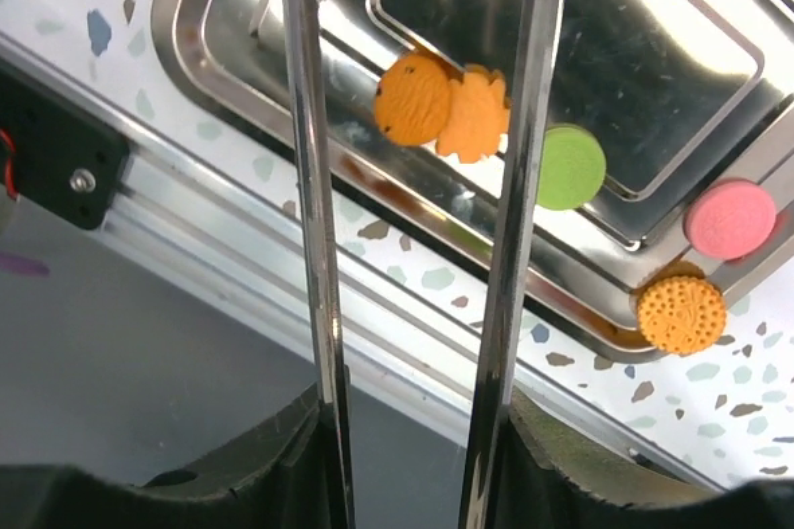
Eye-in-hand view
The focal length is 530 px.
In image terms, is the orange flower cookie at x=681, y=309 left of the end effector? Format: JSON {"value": false}
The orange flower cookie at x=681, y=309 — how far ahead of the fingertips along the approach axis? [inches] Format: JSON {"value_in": 4.7}
